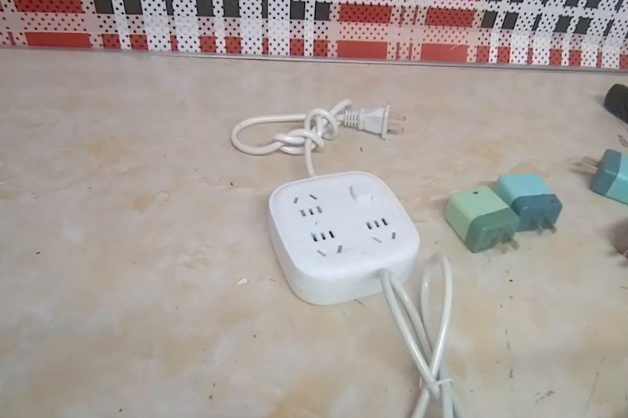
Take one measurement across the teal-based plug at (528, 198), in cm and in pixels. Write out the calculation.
Real size ≈ 5.1 cm
Opposite edges: (514, 175), (547, 229)
Apparent size = √((547 - 514)² + (229 - 175)²) = 63 px
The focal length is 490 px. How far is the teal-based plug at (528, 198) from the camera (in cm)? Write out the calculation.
Depth = focal length · real size / apparent size = 490 · 5.1 / 63 = 39.7 cm
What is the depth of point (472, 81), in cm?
59.3
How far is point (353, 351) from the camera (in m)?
0.317
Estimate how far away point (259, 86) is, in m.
0.527
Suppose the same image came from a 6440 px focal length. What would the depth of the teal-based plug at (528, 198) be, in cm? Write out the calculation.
Depth = focal length · real size / apparent size = 6440 · 5.1 / 63 = 521.3 cm
